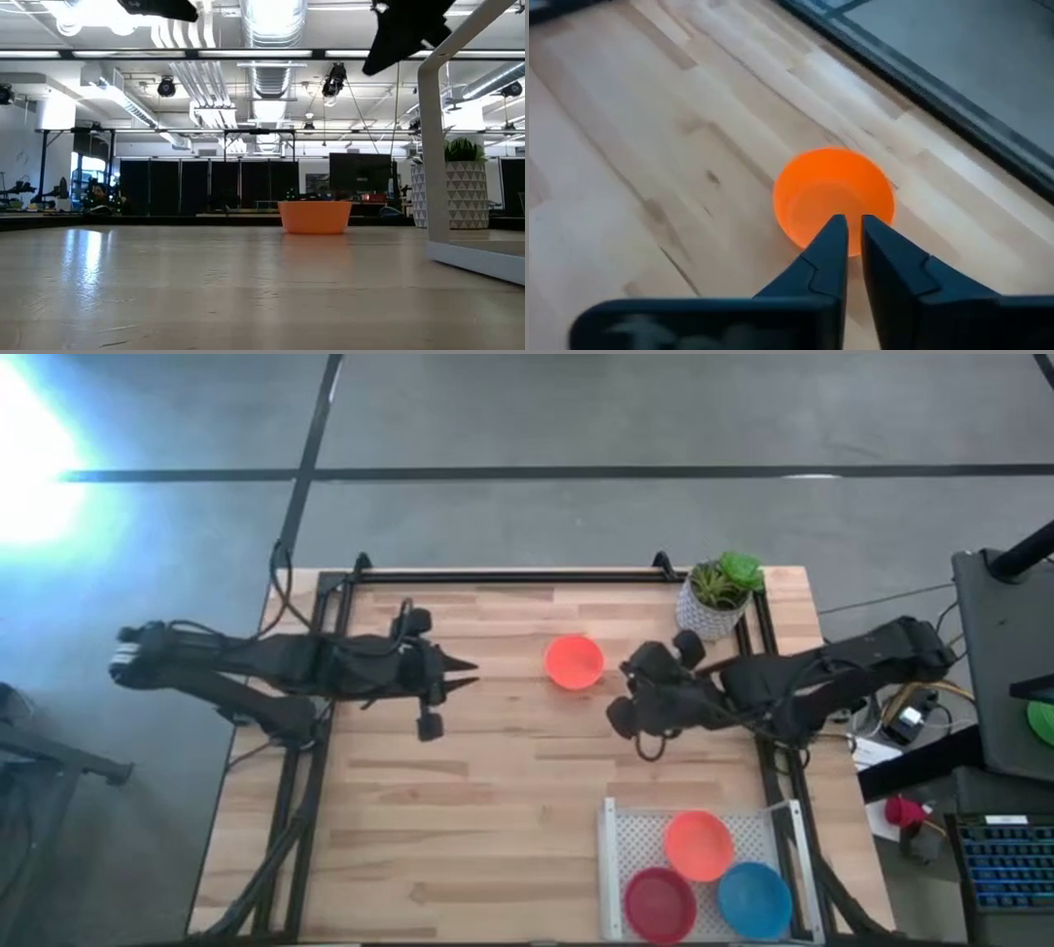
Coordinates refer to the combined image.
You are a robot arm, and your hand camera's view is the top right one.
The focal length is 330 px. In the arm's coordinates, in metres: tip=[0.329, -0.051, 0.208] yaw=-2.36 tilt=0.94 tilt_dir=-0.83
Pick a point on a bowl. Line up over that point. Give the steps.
Bowl: at (833, 196)
Where the gripper would land: (827, 329)
Offset right in the image ≈ 0.007 m
Offset up in the image ≈ 0.136 m
Image right, in the arm's axes = (cos(yaw), sin(yaw)) = (cos(-2.36), sin(-2.36)) = (-0.710, -0.704)
Image up, in the arm's axes = (-sin(yaw), cos(yaw)) = (0.704, -0.710)
Move = offset right × image right + offset up × image up = 0.007 × (-0.710, -0.704) + 0.136 × (0.704, -0.710) = (0.091, -0.101) m
New position = tip + move = (0.329, -0.051) + (0.091, -0.101) = (0.420, -0.152) m
Distance to move = √(0.091² + (-0.101)²) = 0.136 m
Lined up before moving (within 0.02 m)? 0.136 ≥ 0.02, so no
